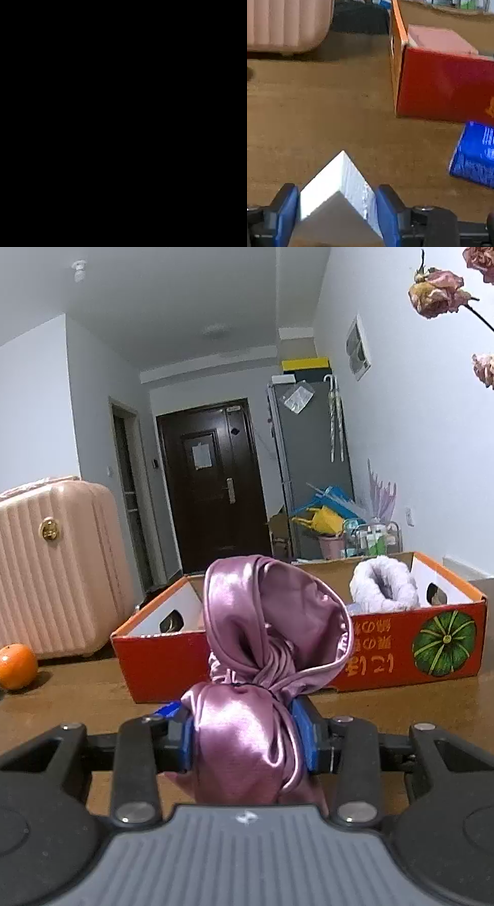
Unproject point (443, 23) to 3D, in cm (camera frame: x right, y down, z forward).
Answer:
(11.0, -14.8, 50.7)

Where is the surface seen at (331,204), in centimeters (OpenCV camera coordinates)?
(-1.4, 3.0, 12.6)

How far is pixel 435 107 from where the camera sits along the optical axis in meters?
0.327

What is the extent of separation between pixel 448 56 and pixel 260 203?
0.194 m

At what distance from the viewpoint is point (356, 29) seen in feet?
3.785

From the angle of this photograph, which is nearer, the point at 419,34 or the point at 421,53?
the point at 421,53

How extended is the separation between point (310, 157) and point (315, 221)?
0.447ft

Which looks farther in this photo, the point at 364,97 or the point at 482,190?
the point at 364,97

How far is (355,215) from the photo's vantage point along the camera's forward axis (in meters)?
0.130

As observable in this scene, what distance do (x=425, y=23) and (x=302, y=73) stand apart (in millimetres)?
215

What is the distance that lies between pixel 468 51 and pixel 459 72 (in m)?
0.137

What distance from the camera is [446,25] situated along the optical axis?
1.670 feet

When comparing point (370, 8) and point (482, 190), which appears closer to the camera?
point (482, 190)

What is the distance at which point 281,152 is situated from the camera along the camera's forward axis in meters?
0.266

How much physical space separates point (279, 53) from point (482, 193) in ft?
0.998

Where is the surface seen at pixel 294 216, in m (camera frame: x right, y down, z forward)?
(-0.028, 0.035, 0.127)

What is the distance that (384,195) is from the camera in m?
0.129

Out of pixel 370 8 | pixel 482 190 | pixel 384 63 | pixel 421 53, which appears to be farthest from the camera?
pixel 370 8

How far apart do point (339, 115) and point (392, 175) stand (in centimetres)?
9.2

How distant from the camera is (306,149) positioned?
274 millimetres

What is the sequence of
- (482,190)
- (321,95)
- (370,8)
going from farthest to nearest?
1. (370,8)
2. (321,95)
3. (482,190)

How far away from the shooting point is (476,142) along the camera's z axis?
0.859ft

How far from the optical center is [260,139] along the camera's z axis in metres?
0.277
